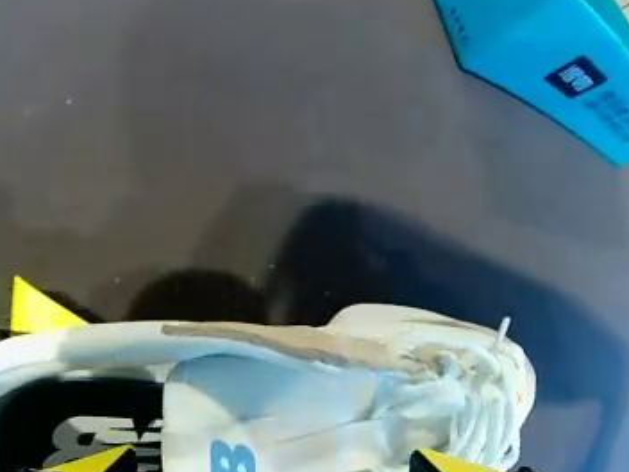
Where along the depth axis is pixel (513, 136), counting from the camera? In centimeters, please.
Approximately 31.3 centimeters.
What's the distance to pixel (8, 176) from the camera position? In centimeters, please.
15.2 centimeters, roughly.
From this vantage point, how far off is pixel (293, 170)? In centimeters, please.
I'd estimate 21.4 centimeters.
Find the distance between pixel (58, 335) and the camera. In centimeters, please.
It's roughly 7.6 centimeters from the lens.
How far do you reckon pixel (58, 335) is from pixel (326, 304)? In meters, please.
The distance is about 0.145 meters.
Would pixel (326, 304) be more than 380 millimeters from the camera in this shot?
no
